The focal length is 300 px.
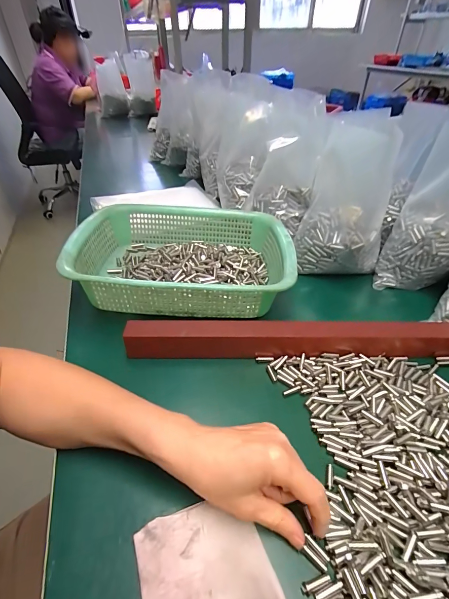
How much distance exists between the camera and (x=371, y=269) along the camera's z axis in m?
0.497

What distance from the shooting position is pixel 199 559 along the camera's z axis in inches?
8.56

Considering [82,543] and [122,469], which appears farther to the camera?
[122,469]

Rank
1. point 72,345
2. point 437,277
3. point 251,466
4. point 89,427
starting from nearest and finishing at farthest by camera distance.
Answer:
point 251,466 → point 89,427 → point 72,345 → point 437,277

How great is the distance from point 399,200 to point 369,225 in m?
0.099

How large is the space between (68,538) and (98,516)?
2.2 centimetres

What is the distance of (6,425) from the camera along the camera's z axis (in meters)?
0.272

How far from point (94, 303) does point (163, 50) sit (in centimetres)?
168.1

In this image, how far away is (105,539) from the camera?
22.7 centimetres

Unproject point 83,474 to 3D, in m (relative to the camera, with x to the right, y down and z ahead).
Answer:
(-0.120, 0.149, 0.259)

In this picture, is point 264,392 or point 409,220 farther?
point 409,220

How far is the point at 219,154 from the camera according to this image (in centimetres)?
69.2

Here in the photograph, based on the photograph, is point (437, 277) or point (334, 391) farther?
point (437, 277)

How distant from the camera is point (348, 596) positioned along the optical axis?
0.667 feet

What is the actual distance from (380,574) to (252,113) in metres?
0.687

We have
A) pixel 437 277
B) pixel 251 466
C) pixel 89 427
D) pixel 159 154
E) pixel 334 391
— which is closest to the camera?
pixel 251 466

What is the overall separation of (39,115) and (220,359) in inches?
83.52

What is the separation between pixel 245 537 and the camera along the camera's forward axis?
228 mm

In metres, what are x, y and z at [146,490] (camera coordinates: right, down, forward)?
(-0.065, 0.160, 0.256)

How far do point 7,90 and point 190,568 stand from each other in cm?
220.8

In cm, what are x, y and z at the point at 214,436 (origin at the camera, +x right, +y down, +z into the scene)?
(-0.8, 10.7, 23.8)

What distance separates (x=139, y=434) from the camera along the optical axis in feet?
0.786

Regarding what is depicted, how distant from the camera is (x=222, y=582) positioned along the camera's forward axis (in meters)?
0.209
